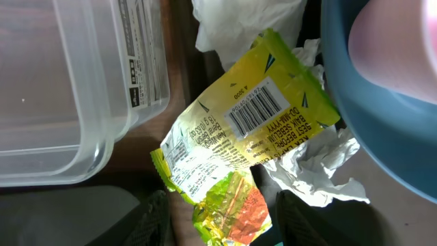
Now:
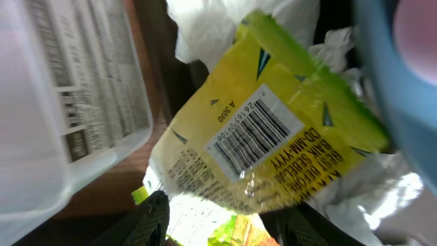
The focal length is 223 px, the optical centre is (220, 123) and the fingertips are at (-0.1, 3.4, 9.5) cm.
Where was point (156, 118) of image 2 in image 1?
[172, 93]
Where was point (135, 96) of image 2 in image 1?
[162, 73]
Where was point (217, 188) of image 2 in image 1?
[226, 145]
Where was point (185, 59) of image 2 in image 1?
[203, 48]
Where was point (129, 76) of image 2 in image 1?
[159, 57]
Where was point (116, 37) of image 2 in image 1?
[154, 27]
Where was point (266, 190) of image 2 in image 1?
[260, 147]
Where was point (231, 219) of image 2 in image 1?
[228, 176]
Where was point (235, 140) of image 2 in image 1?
[244, 111]
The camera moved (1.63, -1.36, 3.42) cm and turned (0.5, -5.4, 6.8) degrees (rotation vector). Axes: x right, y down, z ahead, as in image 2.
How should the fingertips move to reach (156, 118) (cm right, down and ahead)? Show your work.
Same point in image 1: (172, 93)
Lens distortion: small
With the camera's turn undone = (172, 93) rotated by (-0.5, 5.4, -6.8) degrees = (191, 100)
Parallax in x = 191 - 156 = 35 px
Pixels from centre = 191 - 220 = -29 px
Depth = (focal length * move right - pixels from centre * move ahead) / parallax = (223 * 1.63 - (-29) * 3.42) / 35 = (363.49 - (-99.18)) / 35 = 462.67 / 35 = 13.2 cm
Right of the camera = (x - centre x) * depth / focal length = (156 - 220) * 13.2 / 223 = -3.8 cm
Down from the camera = (y - centre y) * depth / focal length = (118 - 123) * 13.2 / 223 = -0.3 cm
From the fingertips = (right, down, depth) - fingertips = (-3.8, -0.3, 13.2) - (-0.1, 3.4, 9.5) = (-3.7, -3.7, 3.7) cm
Between the fingers? no
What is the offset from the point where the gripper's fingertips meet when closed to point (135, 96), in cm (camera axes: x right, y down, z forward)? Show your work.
Same point in image 1: (162, 73)
Lens distortion: small
With the camera's turn undone = (162, 73) rotated by (-0.5, 5.4, -6.8) degrees = (179, 82)
Parallax in x = 179 - 135 = 44 px
Pixels from centre = 179 - 220 = -41 px
Depth = (focal length * move right - pixels from centre * move ahead) / parallax = (223 * 1.63 - (-41) * 3.42) / 44 = (363.49 - (-140.22)) / 44 = 503.71 / 44 = 11.4 cm
Right of the camera = (x - centre x) * depth / focal length = (135 - 220) * 11.4 / 223 = -4.3 cm
Down from the camera = (y - centre y) * depth / focal length = (96 - 123) * 11.4 / 223 = -1.4 cm
From the fingertips = (right, down, depth) - fingertips = (-4.3, -1.4, 11.4) - (-0.1, 3.4, 9.5) = (-4.2, -4.8, 1.9) cm
Between the fingers? no
